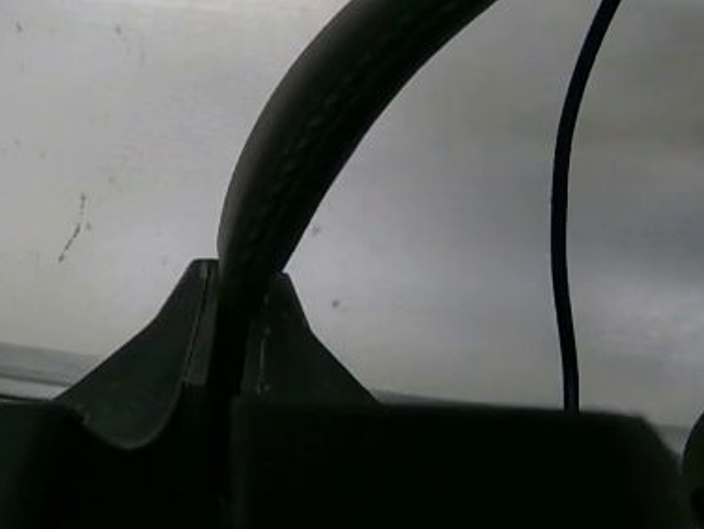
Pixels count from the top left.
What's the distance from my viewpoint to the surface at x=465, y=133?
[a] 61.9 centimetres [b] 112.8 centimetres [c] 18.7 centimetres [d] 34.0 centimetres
[d]

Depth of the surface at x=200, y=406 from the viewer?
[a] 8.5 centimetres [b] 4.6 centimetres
[a]

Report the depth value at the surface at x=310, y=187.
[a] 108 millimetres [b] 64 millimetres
[a]

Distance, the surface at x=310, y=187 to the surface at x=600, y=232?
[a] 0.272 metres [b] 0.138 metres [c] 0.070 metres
[a]

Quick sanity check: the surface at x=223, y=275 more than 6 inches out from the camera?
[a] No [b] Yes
[a]

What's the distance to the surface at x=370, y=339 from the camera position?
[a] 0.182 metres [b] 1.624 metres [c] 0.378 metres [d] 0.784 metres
[c]

